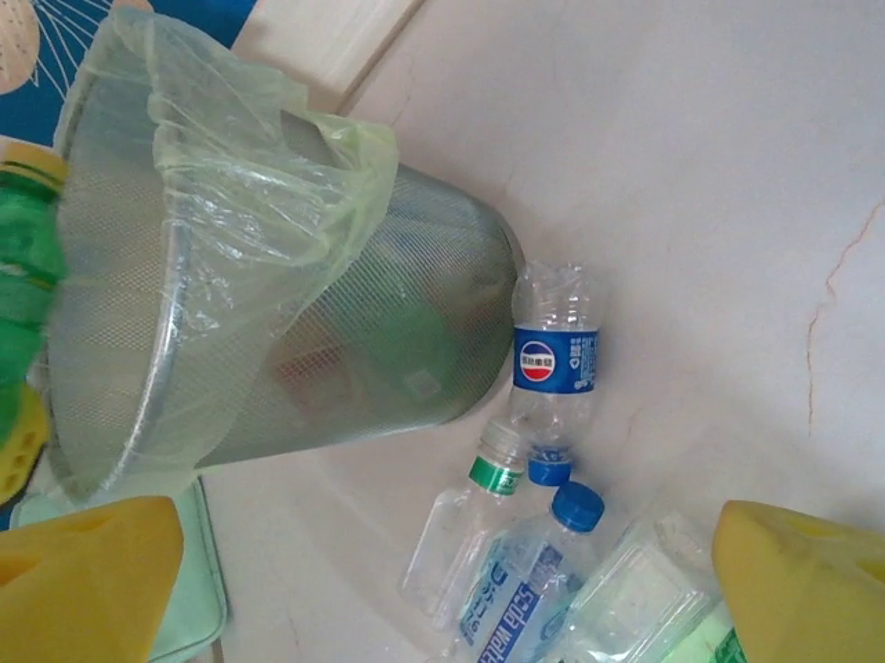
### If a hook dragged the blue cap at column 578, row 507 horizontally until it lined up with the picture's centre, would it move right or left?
Left.

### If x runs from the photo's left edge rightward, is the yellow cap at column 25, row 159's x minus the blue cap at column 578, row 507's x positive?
No.

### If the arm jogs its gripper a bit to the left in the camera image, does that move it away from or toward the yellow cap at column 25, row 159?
Toward.

